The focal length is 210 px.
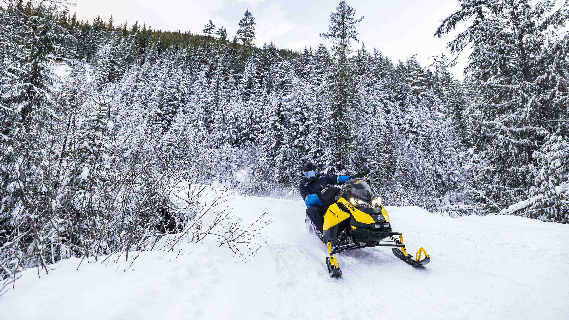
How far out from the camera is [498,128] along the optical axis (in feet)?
27.1

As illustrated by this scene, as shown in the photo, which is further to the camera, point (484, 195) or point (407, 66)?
point (407, 66)

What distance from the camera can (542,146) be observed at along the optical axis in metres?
7.02

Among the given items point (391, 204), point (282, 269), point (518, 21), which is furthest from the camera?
point (391, 204)

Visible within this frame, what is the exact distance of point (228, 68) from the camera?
31.3 metres

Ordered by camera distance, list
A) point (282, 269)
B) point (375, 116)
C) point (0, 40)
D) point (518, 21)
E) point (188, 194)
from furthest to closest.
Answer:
1. point (375, 116)
2. point (518, 21)
3. point (0, 40)
4. point (188, 194)
5. point (282, 269)

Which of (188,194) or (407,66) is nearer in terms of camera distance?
(188,194)

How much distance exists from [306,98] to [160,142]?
1441cm

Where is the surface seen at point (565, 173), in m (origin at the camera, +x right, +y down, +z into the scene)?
(8.76, 0.43, 6.69)

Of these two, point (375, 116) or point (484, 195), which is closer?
point (484, 195)

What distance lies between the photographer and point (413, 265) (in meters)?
3.11

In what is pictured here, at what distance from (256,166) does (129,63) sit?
36.5m

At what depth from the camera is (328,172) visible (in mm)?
14527

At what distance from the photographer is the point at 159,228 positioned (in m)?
5.44

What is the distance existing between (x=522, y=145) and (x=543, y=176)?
5.24 feet

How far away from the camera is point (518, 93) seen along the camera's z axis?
7955 mm

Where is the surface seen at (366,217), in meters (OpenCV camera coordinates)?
(1.20, 0.84, 3.16)

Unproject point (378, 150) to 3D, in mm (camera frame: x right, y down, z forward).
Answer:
(7418, -748, 16928)

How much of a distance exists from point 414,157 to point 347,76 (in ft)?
40.4

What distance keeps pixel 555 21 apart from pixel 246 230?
1234 cm

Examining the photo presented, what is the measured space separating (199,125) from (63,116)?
1821 cm

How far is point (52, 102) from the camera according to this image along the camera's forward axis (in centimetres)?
570

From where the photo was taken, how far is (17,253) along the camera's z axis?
211 cm
